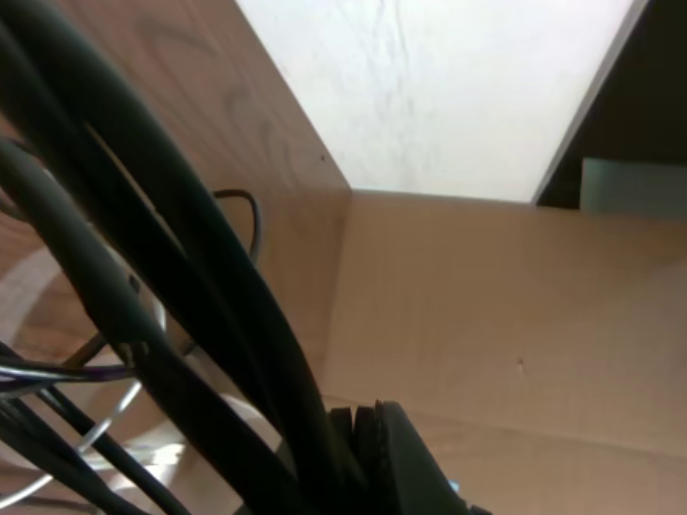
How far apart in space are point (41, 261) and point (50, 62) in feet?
0.888

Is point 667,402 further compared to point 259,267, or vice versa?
point 667,402

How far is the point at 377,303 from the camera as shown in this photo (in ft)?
3.188

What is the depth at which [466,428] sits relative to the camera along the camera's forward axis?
2.959 feet

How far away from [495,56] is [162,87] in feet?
1.079

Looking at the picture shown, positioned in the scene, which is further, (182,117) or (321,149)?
(321,149)

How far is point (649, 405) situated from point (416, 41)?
0.720 m

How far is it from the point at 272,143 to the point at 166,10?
0.795 feet

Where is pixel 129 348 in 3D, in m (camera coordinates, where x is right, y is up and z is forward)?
(-0.030, -0.013, 0.071)

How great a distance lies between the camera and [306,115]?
71.5cm

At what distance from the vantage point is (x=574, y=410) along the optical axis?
86.1cm

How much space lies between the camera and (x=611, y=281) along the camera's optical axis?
0.877 metres

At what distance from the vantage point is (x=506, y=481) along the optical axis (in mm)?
874

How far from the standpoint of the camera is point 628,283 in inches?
34.19

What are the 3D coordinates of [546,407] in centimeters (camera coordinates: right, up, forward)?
(35.5, -26.1, 87.3)

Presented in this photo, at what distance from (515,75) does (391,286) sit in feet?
1.673

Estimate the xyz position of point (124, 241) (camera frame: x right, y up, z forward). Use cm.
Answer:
(-3.0, 0.2, 6.9)

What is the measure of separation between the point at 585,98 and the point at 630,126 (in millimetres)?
399

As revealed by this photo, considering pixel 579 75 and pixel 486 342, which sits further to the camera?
pixel 486 342

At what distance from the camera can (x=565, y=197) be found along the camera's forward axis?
3.107 feet

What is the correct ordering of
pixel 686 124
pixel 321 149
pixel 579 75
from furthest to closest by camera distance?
pixel 686 124 > pixel 321 149 > pixel 579 75

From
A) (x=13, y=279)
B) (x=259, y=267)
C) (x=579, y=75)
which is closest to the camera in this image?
(x=13, y=279)

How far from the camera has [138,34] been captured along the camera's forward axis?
352mm
